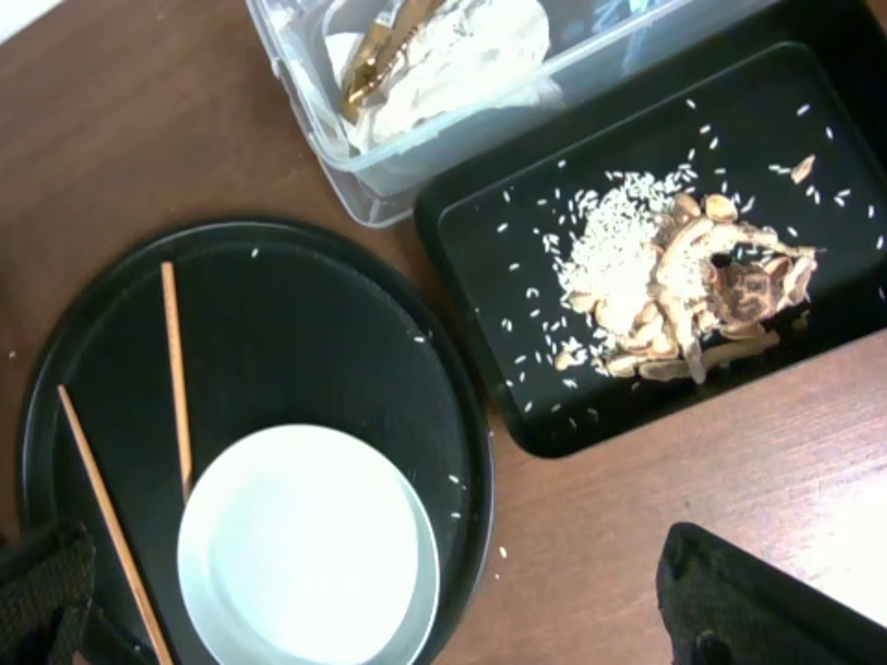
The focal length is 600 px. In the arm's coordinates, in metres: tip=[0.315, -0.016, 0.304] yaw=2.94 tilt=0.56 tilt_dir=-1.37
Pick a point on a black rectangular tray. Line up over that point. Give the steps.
Black rectangular tray: at (806, 54)
Where the gripper would land: (484, 423)
Gap right in the picture ≈ 0.197 m
Gap up in the picture ≈ 0.227 m
Picture right, in the arm's axes = (cos(yaw), sin(yaw)) = (cos(2.94), sin(2.94)) = (-0.980, 0.200)
Picture up, in the arm's axes = (-sin(yaw), cos(yaw)) = (-0.200, -0.980)
Move = gap right × picture right + gap up × picture up = 0.197 × (-0.980, 0.200) + 0.227 × (-0.200, -0.980) = (-0.238, -0.183) m
Goal = tip + move = (0.315, -0.016) + (-0.238, -0.183) = (0.077, -0.199) m
Distance to move = √((-0.238)² + (-0.183)²) = 0.300 m
Lined up already (within 0.02 m)? 0.300 ≥ 0.02, so no
